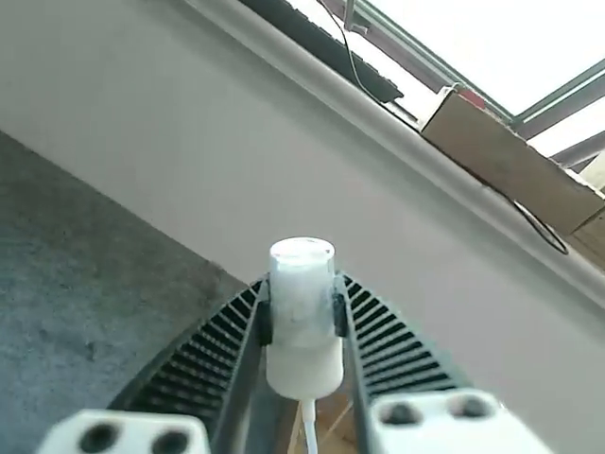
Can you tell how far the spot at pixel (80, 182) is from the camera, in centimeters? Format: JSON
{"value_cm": 49.4}
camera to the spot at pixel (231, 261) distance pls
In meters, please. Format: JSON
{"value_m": 0.522}
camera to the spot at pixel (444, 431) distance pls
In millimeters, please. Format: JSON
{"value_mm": 72}
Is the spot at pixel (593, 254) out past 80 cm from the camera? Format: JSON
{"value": false}
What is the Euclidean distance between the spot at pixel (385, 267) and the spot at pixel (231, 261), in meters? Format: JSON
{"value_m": 0.188}
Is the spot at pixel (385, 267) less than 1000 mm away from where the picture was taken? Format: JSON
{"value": true}
